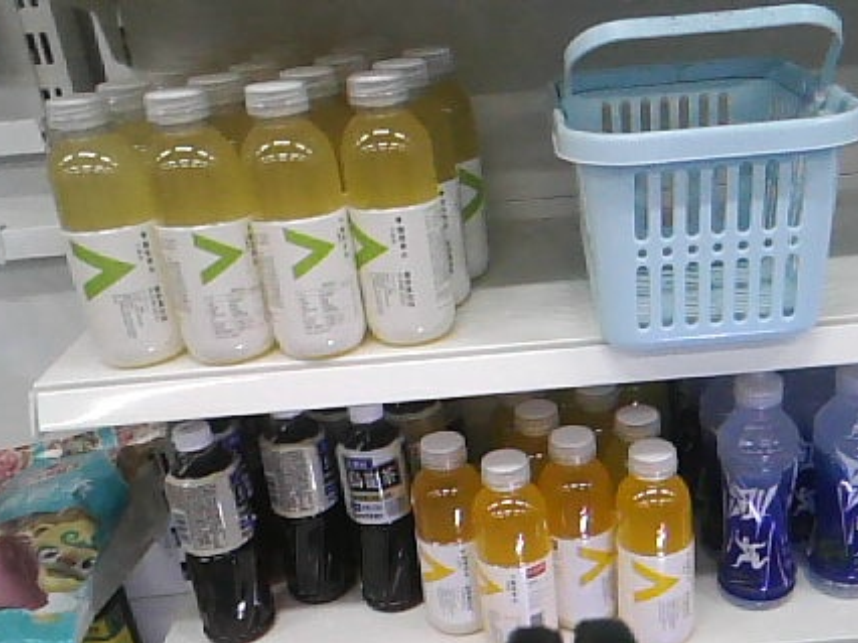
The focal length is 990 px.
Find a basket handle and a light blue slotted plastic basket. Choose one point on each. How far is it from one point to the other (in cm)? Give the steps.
Basket handle: pixel (583, 39), depth ≈ 60.0 cm
Light blue slotted plastic basket: pixel (703, 160), depth ≈ 60.0 cm
Gap in the image plane ≈ 10.3 cm
Depth gap = 60.0 − 60.0 = 0.0 cm
Total distance = √(gap in the image plane² + depth gap²) = √(10.3² + 0.0²) = 10.3 cm
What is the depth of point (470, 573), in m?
0.85
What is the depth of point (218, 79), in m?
0.71
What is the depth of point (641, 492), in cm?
79.8
